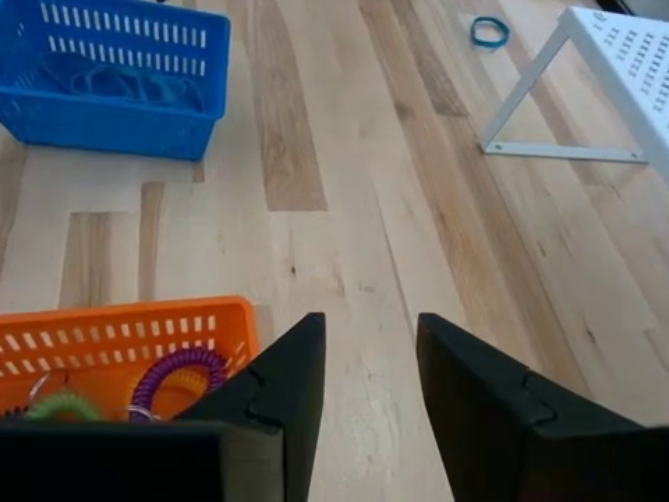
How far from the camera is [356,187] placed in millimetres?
370

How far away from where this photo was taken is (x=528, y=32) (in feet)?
1.904

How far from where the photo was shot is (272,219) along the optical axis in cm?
33.3

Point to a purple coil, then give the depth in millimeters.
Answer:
(174, 377), 245 millimeters

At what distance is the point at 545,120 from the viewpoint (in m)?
0.487

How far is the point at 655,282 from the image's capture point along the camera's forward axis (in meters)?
0.398

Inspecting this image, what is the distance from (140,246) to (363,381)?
169mm

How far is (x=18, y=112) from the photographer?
278 mm

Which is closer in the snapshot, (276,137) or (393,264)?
(393,264)

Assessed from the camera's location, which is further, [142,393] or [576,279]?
[576,279]

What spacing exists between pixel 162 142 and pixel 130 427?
31.3cm

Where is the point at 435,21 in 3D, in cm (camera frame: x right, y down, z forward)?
(12.0, -27.2, 53.9)

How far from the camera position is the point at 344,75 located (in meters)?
0.442

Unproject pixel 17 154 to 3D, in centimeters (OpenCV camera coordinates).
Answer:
(-21.9, -6.7, 30.8)

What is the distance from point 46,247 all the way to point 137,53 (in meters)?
0.176

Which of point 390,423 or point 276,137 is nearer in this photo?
point 390,423

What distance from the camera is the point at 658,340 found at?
14.34 inches

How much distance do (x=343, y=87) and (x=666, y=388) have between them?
0.367 m
